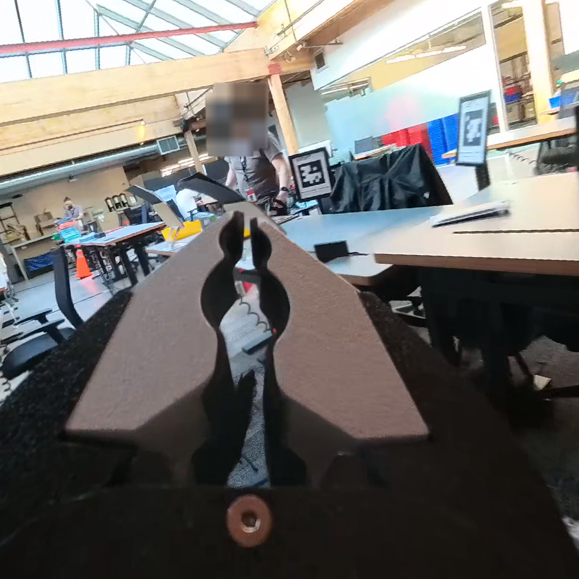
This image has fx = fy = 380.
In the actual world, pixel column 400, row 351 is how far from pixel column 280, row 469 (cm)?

Roughly 120.7 centimeters in a straight line.

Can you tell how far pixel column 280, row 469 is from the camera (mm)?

Around 1175 millimeters.

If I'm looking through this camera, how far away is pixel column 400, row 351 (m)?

It's 0.084 meters away.

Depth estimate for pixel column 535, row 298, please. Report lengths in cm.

The camera is 89.8 centimeters from pixel column 535, row 298.

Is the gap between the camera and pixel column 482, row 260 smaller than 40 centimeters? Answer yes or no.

No.

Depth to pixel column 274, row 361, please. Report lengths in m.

Close to 0.078 meters.

